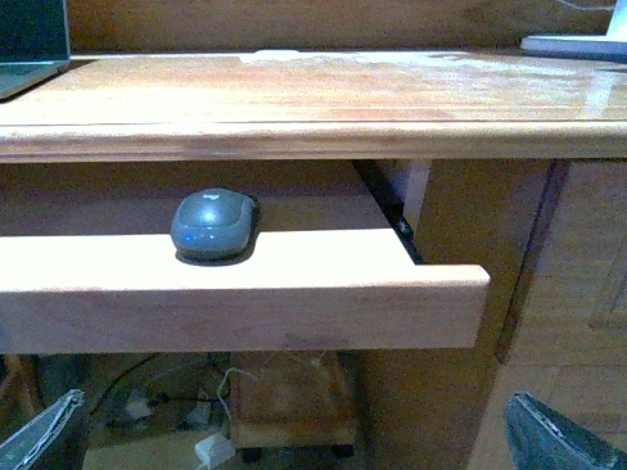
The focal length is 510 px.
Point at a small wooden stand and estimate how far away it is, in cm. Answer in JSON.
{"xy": [289, 398], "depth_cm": 106.3}
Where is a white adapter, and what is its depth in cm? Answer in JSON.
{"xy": [213, 451], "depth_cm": 104.6}
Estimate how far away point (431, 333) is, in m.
0.289
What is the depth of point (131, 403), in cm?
118.6
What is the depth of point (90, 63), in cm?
60.3
